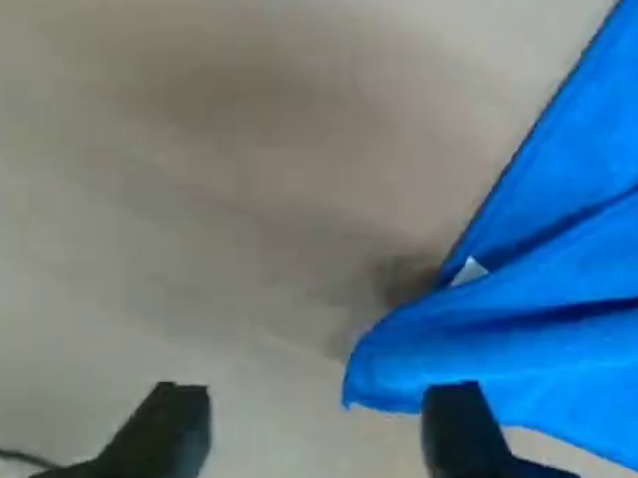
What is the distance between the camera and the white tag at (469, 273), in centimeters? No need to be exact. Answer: 22 cm.
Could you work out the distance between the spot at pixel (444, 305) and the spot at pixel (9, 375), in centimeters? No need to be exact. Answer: 22 cm.
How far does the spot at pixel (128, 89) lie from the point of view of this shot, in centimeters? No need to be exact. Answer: 21 cm.
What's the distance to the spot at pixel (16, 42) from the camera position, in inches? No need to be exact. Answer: 8 in.
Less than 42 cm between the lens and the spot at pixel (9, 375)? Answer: Yes.
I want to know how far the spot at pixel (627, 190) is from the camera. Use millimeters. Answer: 200 mm.
